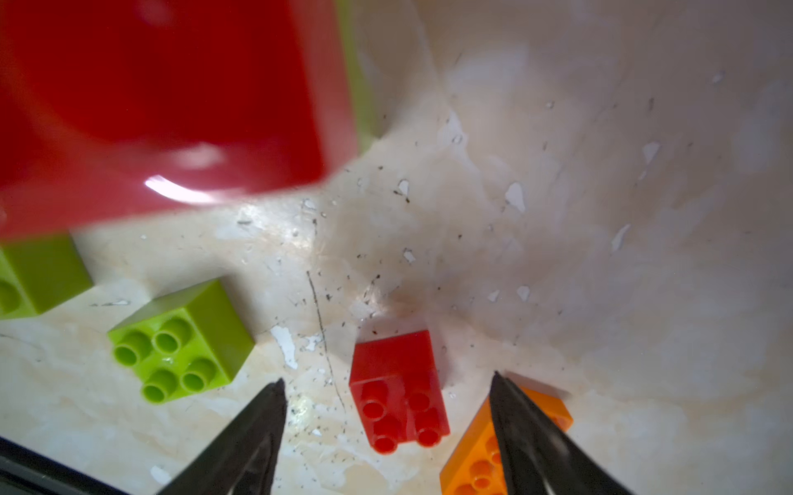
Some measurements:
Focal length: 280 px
Is the loose small red brick @ (399, 403) too wide to fit between gripper fingers opened all the way to 2 cm?

yes

Along the camera's axes, how far is it from the loose small red brick @ (399, 403) to the long orange brick @ (472, 463) in each of left/right, up/down and forward/back?

3.4 cm to the right, then 3.8 cm down, then 2.4 cm forward

